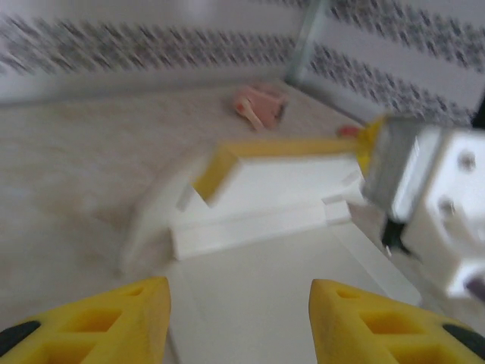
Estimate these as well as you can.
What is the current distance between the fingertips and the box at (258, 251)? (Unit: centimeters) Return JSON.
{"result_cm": 21.8}
